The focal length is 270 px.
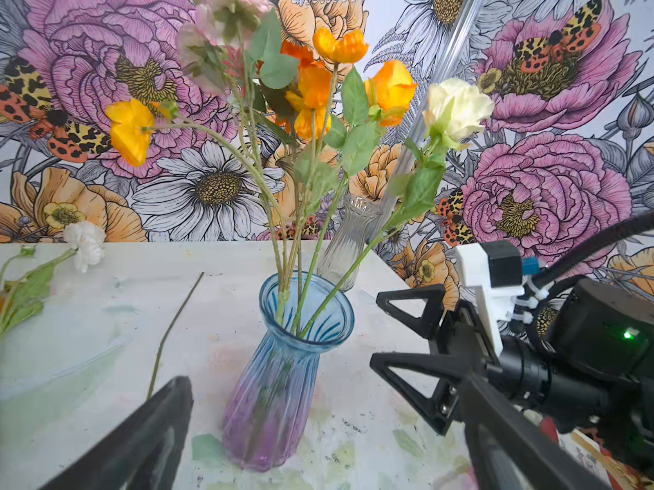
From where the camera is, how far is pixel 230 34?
0.266 meters

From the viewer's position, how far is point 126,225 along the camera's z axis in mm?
599

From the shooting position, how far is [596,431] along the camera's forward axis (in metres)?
0.293

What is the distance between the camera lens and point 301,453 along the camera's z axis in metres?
0.380

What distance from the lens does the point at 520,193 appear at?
0.665m

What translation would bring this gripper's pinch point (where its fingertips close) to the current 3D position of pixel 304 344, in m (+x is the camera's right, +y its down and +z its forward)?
(-0.019, 0.034, 0.151)

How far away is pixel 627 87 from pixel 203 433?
907 millimetres

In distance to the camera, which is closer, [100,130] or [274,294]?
[274,294]

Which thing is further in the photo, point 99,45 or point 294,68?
point 99,45

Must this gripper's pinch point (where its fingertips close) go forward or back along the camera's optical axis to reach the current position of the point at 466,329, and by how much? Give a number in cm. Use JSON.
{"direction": "forward", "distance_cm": 16.8}

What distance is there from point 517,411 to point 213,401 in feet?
1.365

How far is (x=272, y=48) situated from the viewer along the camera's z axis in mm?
268

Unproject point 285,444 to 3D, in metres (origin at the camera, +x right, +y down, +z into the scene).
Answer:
(-0.048, 0.217, 0.329)

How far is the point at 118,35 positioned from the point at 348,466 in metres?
0.714

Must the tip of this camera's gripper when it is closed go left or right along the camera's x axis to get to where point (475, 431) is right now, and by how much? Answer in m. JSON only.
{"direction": "right", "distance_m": 0.049}

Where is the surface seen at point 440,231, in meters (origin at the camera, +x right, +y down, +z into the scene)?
(0.346, -0.040, 0.837)

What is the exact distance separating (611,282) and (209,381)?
761 mm

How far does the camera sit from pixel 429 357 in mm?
232

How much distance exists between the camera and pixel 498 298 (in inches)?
9.45

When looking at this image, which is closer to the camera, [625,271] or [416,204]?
[416,204]

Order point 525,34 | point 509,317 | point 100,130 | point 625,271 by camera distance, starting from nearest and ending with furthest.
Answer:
point 509,317 → point 100,130 → point 625,271 → point 525,34

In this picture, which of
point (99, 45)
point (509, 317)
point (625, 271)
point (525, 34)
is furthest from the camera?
point (525, 34)

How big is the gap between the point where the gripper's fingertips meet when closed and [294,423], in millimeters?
268

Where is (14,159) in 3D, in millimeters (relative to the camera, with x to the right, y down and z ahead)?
(-527, -134, 458)

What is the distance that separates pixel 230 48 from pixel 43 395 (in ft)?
1.427

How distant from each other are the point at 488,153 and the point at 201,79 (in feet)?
2.329

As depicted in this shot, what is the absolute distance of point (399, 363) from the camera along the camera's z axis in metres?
0.238
